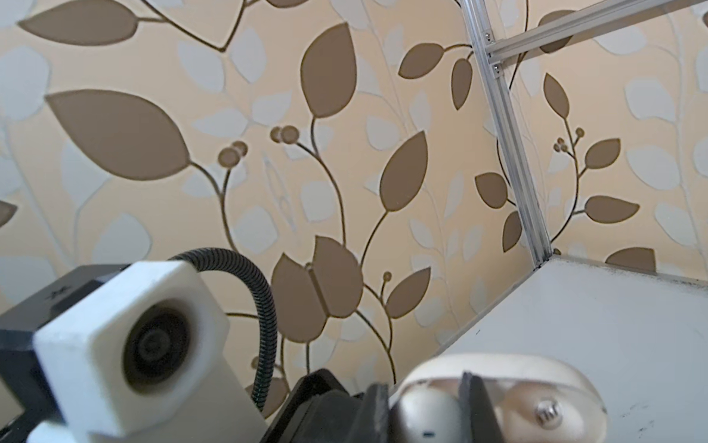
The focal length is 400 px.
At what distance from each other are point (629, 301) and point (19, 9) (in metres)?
0.883

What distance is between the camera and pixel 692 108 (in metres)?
0.483

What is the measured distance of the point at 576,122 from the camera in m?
0.656

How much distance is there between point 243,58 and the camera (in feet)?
1.960

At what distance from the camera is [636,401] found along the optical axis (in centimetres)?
44.7

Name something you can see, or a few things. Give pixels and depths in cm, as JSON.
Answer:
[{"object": "cream earbud", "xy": [427, 431], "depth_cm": 8.8}, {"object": "open lid", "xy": [549, 411], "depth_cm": 9.6}]

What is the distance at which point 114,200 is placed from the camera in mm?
556

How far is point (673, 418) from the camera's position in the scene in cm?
41.1

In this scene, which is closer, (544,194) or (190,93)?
(190,93)

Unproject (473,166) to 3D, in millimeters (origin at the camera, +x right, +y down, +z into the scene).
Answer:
(247, -106, 783)

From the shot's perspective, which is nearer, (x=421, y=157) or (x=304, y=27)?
(x=304, y=27)

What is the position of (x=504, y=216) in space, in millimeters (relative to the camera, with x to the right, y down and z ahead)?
(329, -11, 826)

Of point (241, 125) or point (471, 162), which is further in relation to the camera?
point (471, 162)

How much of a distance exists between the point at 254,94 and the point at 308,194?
0.526ft

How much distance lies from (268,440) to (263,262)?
19.07 inches

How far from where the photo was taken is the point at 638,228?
63.5 centimetres

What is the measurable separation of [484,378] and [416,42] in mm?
710

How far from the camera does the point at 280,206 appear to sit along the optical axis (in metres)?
0.636
